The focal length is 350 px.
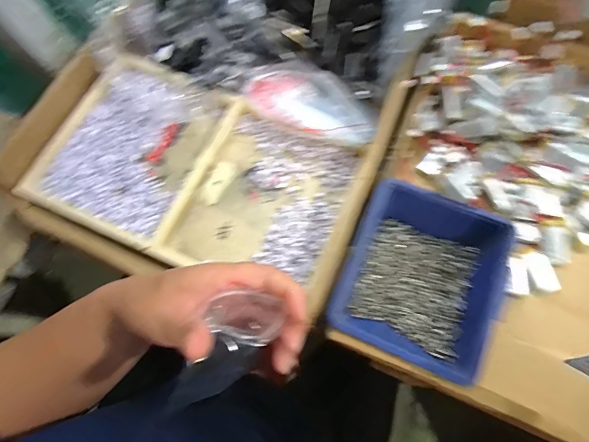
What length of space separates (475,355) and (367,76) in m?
0.284

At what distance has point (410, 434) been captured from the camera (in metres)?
0.930

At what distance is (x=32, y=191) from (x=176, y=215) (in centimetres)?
16.0

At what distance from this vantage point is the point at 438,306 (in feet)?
1.029

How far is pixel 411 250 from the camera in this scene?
334 mm

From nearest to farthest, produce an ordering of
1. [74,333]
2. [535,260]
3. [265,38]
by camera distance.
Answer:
[74,333] < [535,260] < [265,38]

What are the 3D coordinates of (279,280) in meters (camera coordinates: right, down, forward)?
(-0.010, 0.038, 0.221)

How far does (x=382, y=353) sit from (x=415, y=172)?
19.3 centimetres

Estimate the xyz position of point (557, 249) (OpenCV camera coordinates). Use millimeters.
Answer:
(254, 27, 332)

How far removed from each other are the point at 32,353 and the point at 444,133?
1.381ft

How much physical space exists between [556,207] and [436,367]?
21.5 cm

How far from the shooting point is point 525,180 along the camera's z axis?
35.0cm

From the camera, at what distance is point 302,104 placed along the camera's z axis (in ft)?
1.262

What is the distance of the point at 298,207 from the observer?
14.19 inches

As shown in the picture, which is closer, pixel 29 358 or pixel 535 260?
pixel 29 358

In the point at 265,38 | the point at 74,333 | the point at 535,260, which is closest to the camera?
the point at 74,333

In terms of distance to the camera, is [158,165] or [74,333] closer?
[74,333]

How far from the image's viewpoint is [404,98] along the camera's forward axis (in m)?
0.353

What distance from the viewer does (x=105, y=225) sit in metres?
0.355

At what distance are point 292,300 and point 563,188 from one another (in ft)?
1.033

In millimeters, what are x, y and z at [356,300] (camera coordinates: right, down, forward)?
(57, 72, 314)

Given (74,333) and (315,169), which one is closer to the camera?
(74,333)

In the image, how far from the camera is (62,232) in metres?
0.343
